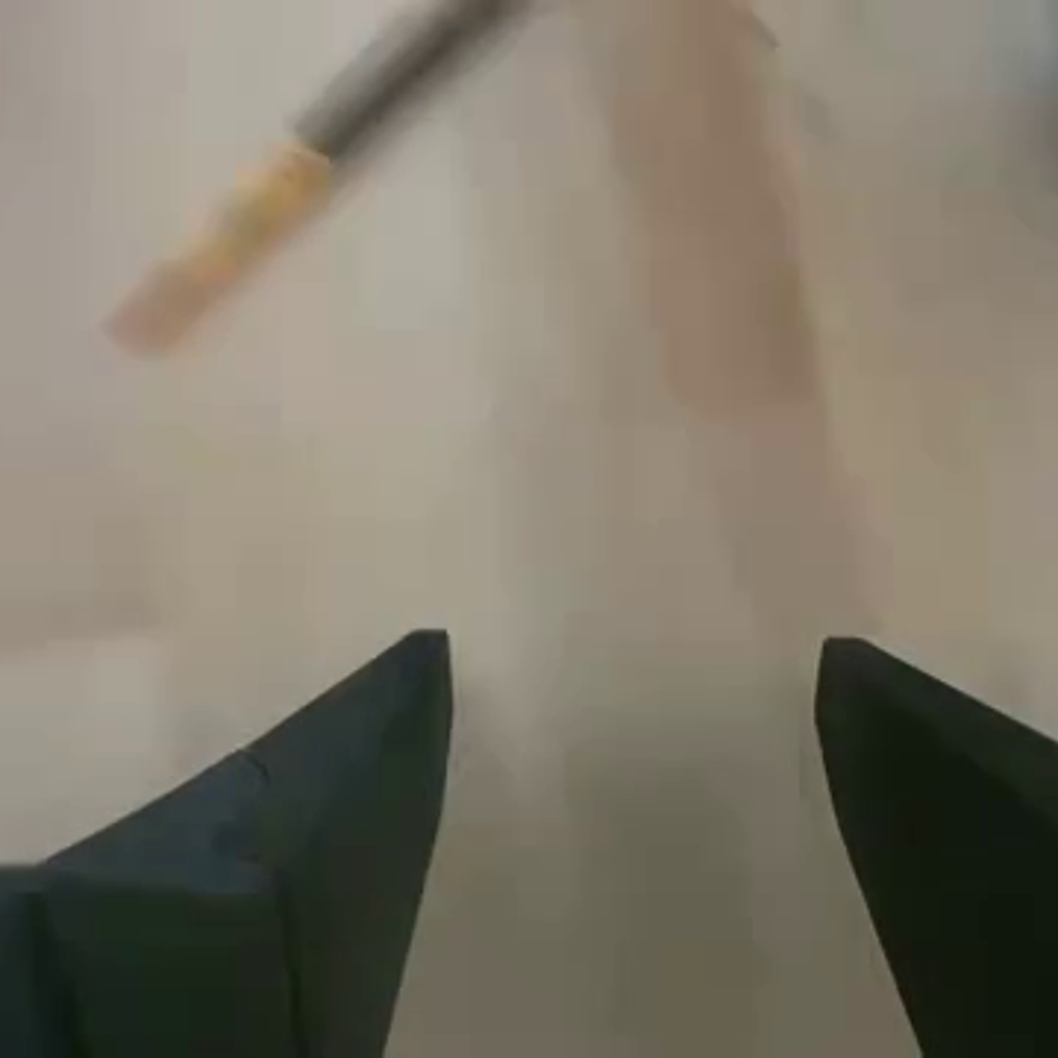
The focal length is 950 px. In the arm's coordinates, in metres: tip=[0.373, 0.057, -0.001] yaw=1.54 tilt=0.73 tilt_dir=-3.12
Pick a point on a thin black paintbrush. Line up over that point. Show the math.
Thin black paintbrush: pixel (371, 92)
Going straight down, the gripper lands at: (644, 714)
Gap right in the picture ≈ -0.040 m
Gap up in the picture ≈ 0.100 m
Picture right, in the arm's axes = (cos(yaw), sin(yaw)) = (cos(1.54), sin(1.54)) = (0.031, 1.000)
Picture up, in the arm's axes = (-sin(yaw), cos(yaw)) = (-1.000, 0.031)
Move = gap right × picture right + gap up × picture up = -0.040 × (0.031, 1.000) + 0.100 × (-1.000, 0.031) = (-0.101, -0.037) m
Target = tip + move = (0.373, 0.057) + (-0.101, -0.037) = (0.272, 0.020) m
Distance to move = √((-0.101)² + (-0.037)²) = 0.108 m
Lined up already (within 0.02 m)? 0.108 ≥ 0.02, so no
